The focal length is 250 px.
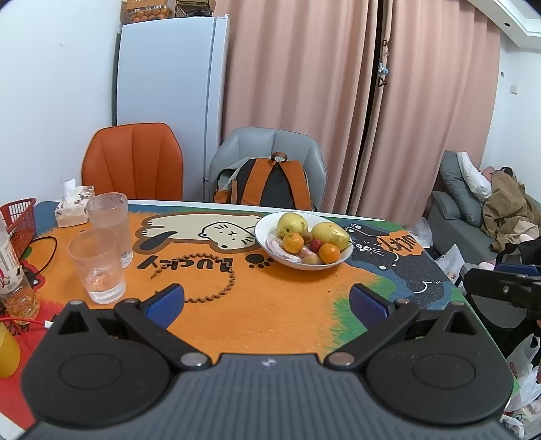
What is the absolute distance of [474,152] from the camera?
1808mm

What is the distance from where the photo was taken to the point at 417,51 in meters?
1.29

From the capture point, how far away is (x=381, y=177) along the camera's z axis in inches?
70.77

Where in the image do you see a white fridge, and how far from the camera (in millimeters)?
(168, 77), 980 millimeters

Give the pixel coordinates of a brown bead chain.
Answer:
(231, 280)

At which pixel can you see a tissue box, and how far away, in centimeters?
[71,211], 48.0 centimeters

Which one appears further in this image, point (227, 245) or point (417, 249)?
point (417, 249)

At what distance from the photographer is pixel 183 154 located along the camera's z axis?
1.17 metres

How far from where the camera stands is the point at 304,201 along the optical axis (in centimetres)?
92.1

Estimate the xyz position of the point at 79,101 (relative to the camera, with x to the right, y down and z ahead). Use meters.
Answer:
(-0.777, -0.512, 0.721)

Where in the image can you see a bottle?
[14,270]

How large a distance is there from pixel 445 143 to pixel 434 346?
7.811 ft

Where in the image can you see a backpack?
(267,182)

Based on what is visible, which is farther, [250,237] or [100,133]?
[100,133]

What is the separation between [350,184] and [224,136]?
978 mm

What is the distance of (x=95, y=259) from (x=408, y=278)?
58.8cm

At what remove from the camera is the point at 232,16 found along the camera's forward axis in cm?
118.5

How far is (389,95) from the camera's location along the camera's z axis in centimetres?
147.1

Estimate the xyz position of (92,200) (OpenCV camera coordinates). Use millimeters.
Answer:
(-306, -43, 360)

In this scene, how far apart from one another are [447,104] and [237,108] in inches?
67.86

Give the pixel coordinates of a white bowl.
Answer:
(264, 242)

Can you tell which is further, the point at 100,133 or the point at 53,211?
the point at 100,133

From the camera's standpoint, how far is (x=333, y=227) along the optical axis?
50.5 centimetres
